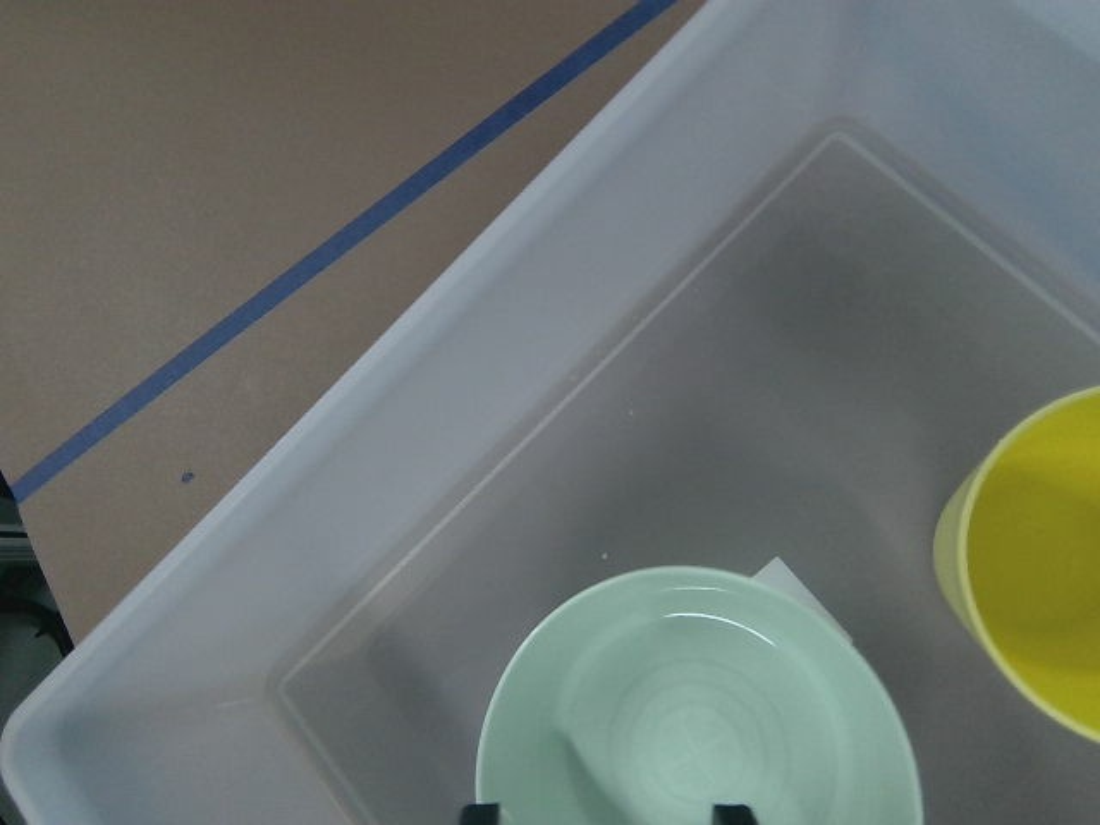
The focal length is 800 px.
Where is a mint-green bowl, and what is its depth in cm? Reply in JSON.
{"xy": [678, 691], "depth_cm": 26.2}
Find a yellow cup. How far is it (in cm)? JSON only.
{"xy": [1018, 531], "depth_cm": 24.6}
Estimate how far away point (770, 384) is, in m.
0.274
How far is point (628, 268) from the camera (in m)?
0.281
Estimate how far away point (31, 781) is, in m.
0.199
